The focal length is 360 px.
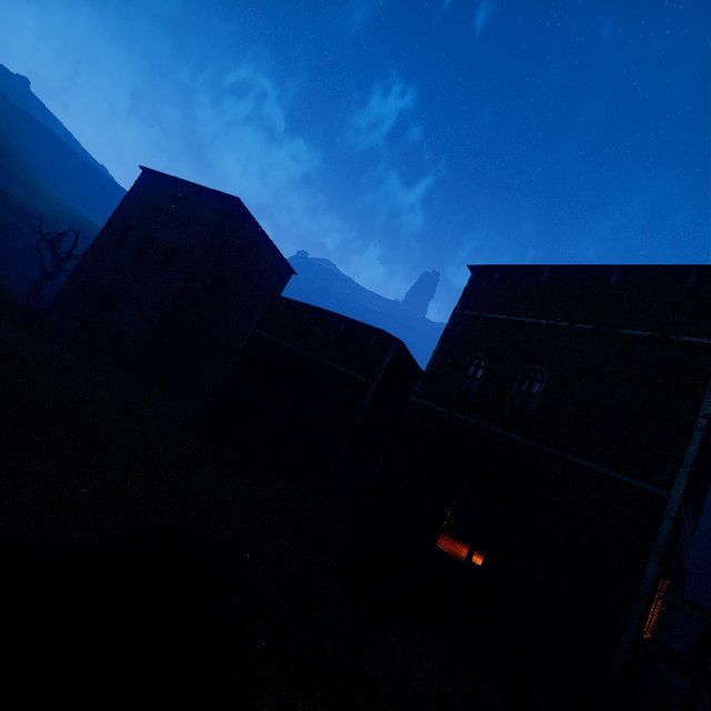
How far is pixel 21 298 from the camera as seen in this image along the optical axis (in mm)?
24969

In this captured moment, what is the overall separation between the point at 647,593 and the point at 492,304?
9278 millimetres

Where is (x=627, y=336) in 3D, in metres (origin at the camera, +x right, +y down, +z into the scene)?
(7.74, -0.55, 10.12)

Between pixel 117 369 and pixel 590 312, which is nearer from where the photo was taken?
pixel 590 312

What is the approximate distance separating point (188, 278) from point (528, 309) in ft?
55.2

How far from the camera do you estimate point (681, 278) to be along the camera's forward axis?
992 centimetres

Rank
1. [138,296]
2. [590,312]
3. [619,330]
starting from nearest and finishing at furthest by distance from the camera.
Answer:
[619,330]
[590,312]
[138,296]

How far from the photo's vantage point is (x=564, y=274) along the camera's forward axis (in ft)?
40.2

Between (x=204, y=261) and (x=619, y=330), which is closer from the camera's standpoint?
(x=619, y=330)

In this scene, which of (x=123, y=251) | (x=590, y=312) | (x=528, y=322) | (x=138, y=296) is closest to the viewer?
(x=590, y=312)

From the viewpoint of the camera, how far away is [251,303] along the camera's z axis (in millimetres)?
24703

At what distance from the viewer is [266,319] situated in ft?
62.0

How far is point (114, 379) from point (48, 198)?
220 ft

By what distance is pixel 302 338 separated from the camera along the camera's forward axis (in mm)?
17516

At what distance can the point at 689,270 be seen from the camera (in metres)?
9.85

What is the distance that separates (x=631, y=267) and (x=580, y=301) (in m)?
1.59

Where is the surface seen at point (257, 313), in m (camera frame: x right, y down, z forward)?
(-7.11, -3.01, 25.72)

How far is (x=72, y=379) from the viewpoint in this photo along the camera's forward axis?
39.7ft

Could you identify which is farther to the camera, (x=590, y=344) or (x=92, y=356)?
(x=92, y=356)

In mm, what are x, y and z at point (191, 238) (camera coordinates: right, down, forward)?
(-9269, -6630, 20109)

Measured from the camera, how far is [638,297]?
1041 cm

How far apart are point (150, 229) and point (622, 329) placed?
23599 mm

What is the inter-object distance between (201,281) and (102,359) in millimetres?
6495
